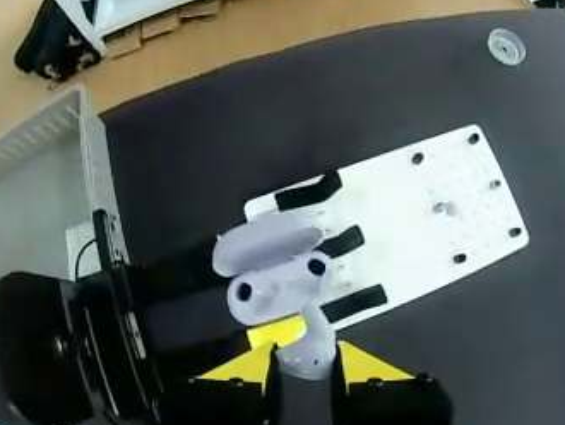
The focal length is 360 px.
In terms of distance from the camera, does the spot at column 201, row 230 exceed the open case at column 279, row 285? Format: JSON
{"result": true}

Please tell me the depth of the spot at column 62, row 59 as seen from the camera. Use centimeters. Format: JSON
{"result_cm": 130.0}

distance from camera to the spot at column 124, row 170 in centimeters? Format: JSON
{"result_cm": 42.9}

Which is further off, the spot at column 194, row 182 or the spot at column 129, row 369? Format: JSON
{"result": "spot at column 194, row 182"}

Does the spot at column 560, row 225 sit beyond the 20 cm mark from the camera? Format: JSON
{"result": true}

Estimate how far from the lens the spot at column 132, row 314 is. Use centimeters. Format: JSON
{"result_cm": 17.3}

Checking: how far is the open case at column 279, row 285 from the spot at column 560, row 225 in centimeters? Format: JSON
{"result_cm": 40.2}

